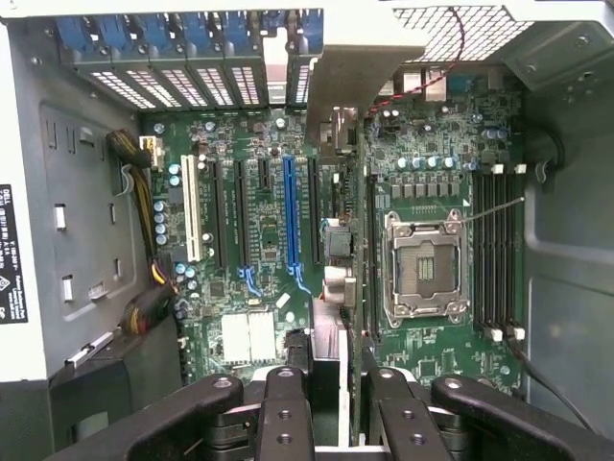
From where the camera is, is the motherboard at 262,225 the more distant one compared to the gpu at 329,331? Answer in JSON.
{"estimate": true}
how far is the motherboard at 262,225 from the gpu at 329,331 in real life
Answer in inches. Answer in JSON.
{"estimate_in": 7.8}
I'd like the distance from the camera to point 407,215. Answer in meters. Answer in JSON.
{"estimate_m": 0.325}
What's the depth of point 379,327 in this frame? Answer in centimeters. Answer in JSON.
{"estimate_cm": 33.2}
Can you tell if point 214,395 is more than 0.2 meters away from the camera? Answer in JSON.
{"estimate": false}
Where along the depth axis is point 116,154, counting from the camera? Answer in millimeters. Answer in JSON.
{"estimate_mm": 267}
